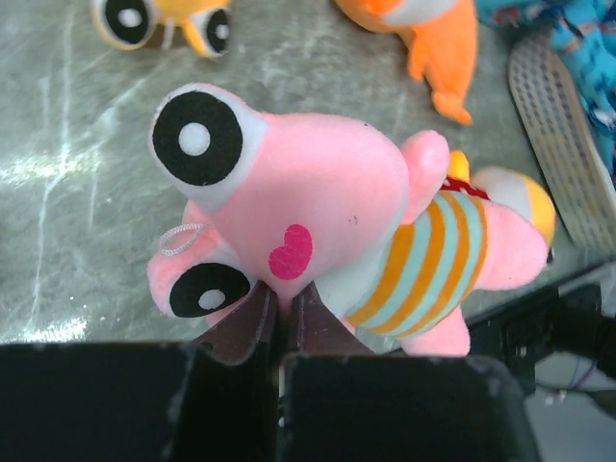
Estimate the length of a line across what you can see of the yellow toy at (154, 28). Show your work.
Real span ≈ 8.6 cm
Edge pixels: (98, 28), (228, 28)
Span in pixels = 228 - 98 = 130 px
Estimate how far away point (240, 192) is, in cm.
11.7
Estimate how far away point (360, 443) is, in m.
0.029
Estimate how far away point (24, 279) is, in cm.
26.1
